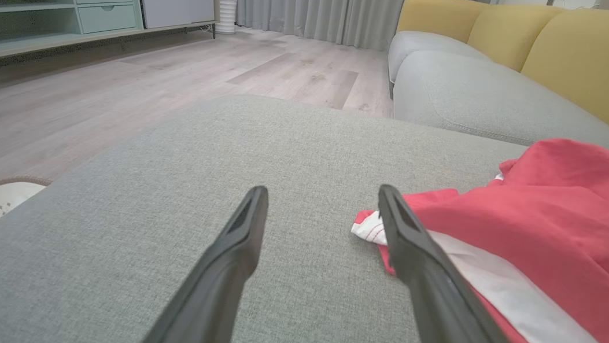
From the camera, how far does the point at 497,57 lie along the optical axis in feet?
5.449

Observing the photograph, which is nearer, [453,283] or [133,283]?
[453,283]

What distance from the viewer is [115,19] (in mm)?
1725

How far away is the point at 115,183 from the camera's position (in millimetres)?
274

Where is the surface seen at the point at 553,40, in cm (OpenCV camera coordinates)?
(111.5, -58.8, 116.4)

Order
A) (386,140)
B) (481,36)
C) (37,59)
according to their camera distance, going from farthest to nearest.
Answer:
(481,36) > (37,59) > (386,140)

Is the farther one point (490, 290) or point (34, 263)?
point (34, 263)

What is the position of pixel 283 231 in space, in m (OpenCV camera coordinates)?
(-0.017, 0.049, 0.230)

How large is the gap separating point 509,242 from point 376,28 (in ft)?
12.093

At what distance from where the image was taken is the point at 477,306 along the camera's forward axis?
2.32 inches

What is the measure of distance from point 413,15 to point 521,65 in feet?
4.433

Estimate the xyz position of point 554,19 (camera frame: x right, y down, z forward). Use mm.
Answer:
(1175, -715, 1215)

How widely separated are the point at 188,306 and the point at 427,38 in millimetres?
2336

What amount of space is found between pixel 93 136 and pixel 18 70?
0.972m

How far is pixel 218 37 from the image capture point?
9.466 feet

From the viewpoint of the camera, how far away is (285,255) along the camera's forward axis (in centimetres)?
21.2

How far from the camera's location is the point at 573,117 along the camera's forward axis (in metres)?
0.669

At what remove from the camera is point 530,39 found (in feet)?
4.483

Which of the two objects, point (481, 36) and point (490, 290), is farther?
point (481, 36)

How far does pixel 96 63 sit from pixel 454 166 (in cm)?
209.3

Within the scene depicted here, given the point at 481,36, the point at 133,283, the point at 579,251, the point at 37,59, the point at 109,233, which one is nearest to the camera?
the point at 579,251

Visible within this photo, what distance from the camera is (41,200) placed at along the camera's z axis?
255 millimetres

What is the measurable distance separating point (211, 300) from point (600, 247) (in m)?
0.223
